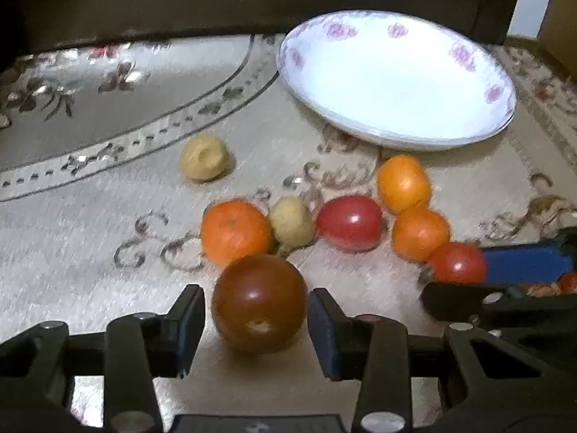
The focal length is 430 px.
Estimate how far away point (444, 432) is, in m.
0.052
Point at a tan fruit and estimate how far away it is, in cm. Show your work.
Pixel: (289, 217)
Opposite edges: (283, 197), (300, 247)
Span in pixels = √((300 − 283)² + (247 − 197)²) = 53 px
Actual span ≈ 2.6 cm
Distance from the camera = focal length × actual span ÷ span in pixels = 430 × 2.6 ÷ 53 = 21.1 cm
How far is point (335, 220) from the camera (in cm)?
20.7
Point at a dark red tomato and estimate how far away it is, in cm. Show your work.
Pixel: (349, 222)
Opposite edges: (317, 223), (382, 223)
Span in pixels = 382 − 317 = 65 px
Actual span ≈ 3.3 cm
Distance from the camera = focal length × actual span ÷ span in pixels = 430 × 3.3 ÷ 65 = 21.8 cm
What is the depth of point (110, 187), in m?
0.244
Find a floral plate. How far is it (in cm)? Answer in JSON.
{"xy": [397, 80], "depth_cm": 31.8}
